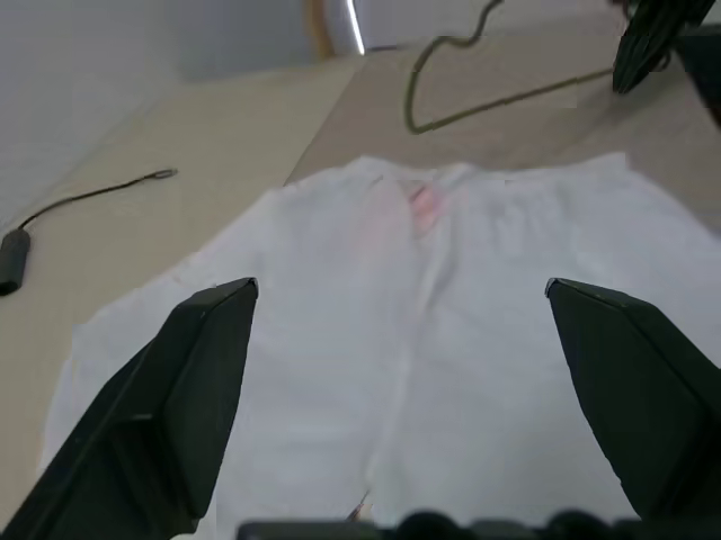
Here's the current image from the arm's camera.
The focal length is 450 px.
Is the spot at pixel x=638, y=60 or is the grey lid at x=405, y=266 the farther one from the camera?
There isn't a grey lid in this view.
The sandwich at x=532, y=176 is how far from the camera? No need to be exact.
I can't spot any sandwich.
Where along the depth axis is the shorts at x=450, y=327, counting from the camera? No need to be exact.
approx. 26 centimeters
